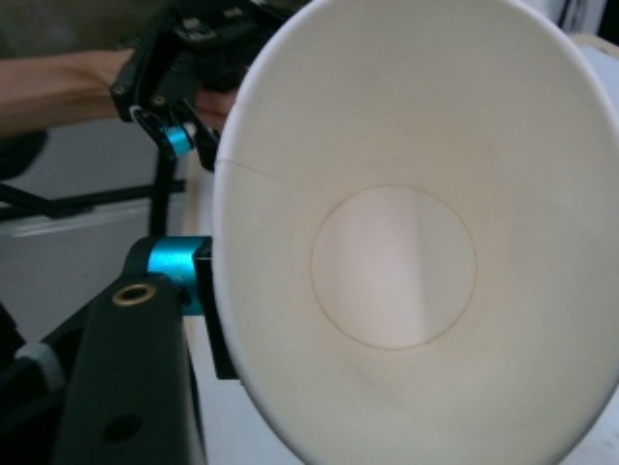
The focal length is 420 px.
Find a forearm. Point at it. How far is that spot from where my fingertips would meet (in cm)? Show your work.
Where the fingertips would meet: at (404, 256), depth ~ 11.2 cm
Forearm: at (33, 93), depth ~ 31.5 cm
Forward = object depth - fingertip depth = 31.5 - 11.2 = 20.3 cm
Right of the fingertips ~ -26.3 cm
Down from the fingertips ~ -11.0 cm
Total distance = sqrt(forward**2 + right**2 + down**2) = sqrt(20.3**2 + (-26.3)**2 + (-11.0)**2) = 35.0 cm
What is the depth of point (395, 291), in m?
0.106
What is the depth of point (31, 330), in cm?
101.5
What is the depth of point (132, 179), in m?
1.421
